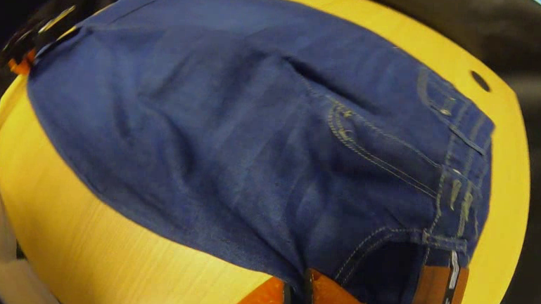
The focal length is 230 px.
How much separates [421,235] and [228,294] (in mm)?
149

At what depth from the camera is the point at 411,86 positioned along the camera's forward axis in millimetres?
197

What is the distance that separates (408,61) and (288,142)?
198mm

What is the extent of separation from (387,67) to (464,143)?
0.121 meters

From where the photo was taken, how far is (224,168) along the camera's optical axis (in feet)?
0.515

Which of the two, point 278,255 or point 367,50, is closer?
point 278,255

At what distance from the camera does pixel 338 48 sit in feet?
0.702

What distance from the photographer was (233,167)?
6.18 inches

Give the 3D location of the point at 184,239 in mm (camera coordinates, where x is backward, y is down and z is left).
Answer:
(-140, 66, 62)

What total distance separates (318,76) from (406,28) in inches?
11.96

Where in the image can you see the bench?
(80,254)

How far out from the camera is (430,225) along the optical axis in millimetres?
131

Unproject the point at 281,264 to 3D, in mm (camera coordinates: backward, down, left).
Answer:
(-127, 79, -5)

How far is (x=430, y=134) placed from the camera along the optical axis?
16.8 centimetres

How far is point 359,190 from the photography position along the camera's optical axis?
14.9 cm

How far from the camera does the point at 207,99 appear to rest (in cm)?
17.9
